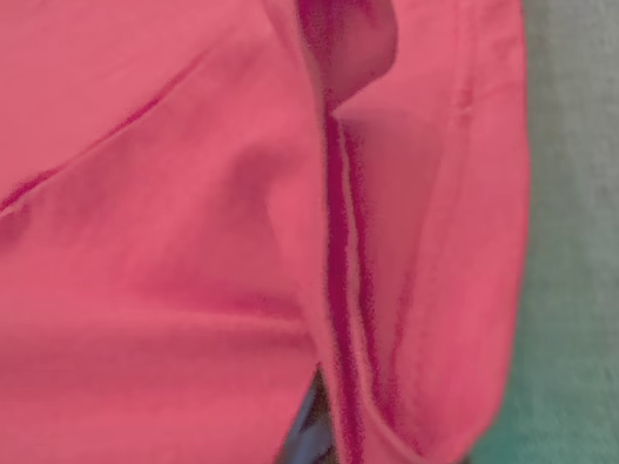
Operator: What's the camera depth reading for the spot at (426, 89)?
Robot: 0.16 m
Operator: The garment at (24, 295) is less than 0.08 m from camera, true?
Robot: Nope
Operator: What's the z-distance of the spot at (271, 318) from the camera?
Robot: 0.13 m
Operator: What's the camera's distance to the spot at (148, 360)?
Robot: 0.14 m
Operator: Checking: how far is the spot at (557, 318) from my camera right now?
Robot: 0.13 m
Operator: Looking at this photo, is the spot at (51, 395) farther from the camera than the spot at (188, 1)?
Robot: Nope
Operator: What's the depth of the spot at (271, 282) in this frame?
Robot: 0.13 m
